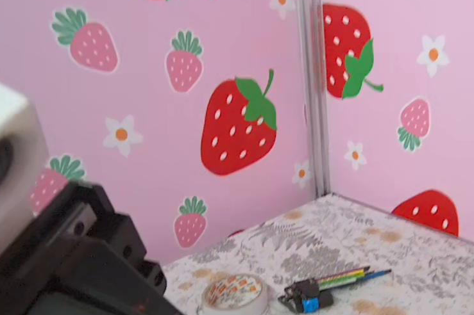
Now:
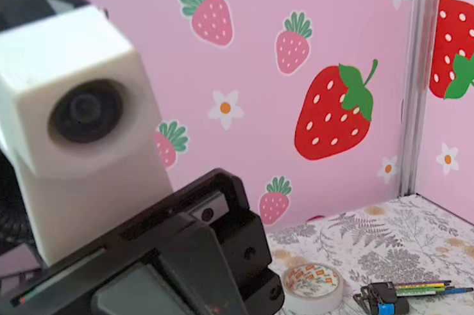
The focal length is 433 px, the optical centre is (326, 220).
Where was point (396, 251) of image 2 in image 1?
[317, 249]
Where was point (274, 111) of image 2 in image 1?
[175, 132]
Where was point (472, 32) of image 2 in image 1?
[356, 33]
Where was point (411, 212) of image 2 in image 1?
[328, 211]
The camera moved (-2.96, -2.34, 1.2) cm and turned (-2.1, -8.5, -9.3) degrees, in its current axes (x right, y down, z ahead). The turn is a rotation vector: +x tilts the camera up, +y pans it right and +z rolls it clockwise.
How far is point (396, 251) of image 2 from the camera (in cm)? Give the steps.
Same point in image 1: (317, 249)
Lens distortion: small
Without the rotation = (317, 249) rotated by (2.1, 8.5, 9.3) degrees = (378, 237)
Shift in x = 378 - 396 = -18 px
Pixels from centre = 378 - 326 = 52 px
Depth = (focal length * move right - pixels from centre * move ahead) / shift = (433 * (-2.96) - 52 * 1.2) / (-18) = (-1281.68 - 62.4) / (-18) = -1344.08 / (-18) = 74.7 cm
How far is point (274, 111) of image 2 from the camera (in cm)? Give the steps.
Same point in image 1: (175, 132)
Lens distortion: small, but non-square pixels can throw off triangulation
Estimated depth ≈ 77.5 cm
